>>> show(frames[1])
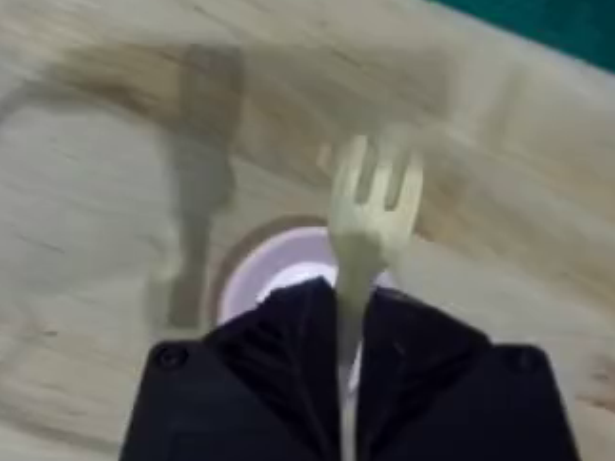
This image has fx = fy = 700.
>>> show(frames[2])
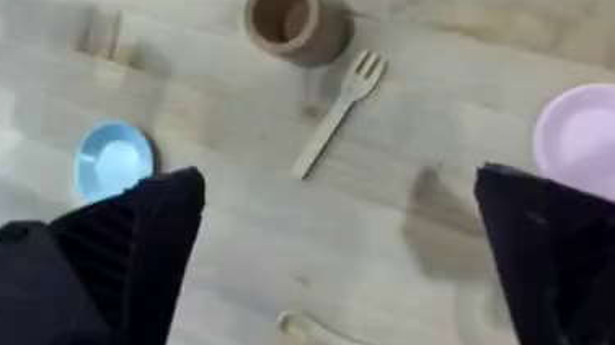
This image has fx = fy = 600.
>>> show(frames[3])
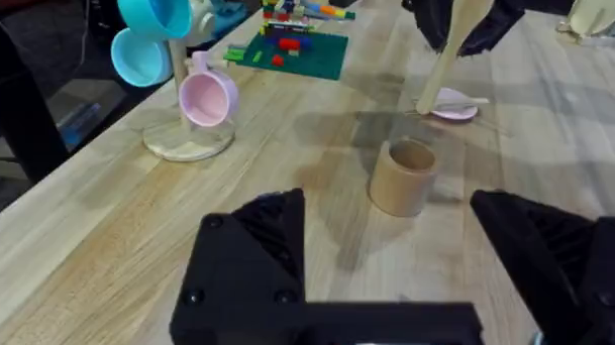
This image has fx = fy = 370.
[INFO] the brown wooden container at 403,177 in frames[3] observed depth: 0.334 metres
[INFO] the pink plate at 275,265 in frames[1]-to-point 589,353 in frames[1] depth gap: 0.061 metres
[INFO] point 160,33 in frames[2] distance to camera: 0.519 metres
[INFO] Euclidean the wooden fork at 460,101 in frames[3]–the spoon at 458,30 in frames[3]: 0.265 metres
